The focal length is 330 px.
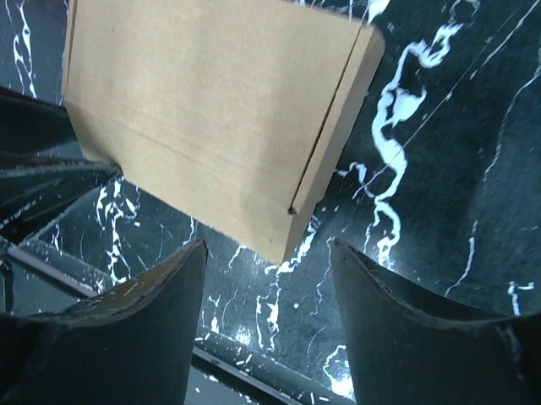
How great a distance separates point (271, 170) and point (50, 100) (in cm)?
25.3

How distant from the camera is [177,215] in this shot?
26.5 centimetres

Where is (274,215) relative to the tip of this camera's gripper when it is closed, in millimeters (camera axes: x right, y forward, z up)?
(2, 30, 14)

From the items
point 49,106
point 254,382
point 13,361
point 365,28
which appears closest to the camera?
point 13,361

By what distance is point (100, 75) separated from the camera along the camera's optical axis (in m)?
0.20

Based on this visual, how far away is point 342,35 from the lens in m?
0.14

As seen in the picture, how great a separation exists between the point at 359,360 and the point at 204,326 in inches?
7.80

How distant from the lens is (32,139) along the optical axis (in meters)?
0.24

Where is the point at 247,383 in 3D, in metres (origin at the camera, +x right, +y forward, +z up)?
(-0.023, 0.281, -0.152)

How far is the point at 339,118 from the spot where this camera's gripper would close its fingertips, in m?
0.07

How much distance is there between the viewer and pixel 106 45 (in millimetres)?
195

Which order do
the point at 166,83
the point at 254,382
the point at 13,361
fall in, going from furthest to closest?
1. the point at 254,382
2. the point at 166,83
3. the point at 13,361

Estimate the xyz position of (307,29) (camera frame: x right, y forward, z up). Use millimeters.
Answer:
(15, 148, 79)

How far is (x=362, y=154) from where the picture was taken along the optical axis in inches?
7.88

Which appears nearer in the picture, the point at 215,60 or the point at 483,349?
the point at 483,349

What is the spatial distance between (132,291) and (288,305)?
16.8cm

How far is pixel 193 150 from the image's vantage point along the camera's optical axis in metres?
0.19

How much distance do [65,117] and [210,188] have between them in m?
0.13

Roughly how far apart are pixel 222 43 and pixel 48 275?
0.33m

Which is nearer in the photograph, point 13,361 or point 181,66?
point 13,361

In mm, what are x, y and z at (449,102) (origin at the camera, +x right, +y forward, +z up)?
(95, 177, 56)

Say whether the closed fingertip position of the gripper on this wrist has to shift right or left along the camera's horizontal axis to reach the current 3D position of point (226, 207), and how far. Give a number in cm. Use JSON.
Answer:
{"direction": "left", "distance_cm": 2.6}

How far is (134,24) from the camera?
0.606 ft

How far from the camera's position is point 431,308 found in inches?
2.87

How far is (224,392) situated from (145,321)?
0.24 meters

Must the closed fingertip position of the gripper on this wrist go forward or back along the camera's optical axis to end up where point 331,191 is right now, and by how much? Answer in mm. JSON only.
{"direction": "forward", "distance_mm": 63}

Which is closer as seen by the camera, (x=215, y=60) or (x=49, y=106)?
(x=215, y=60)
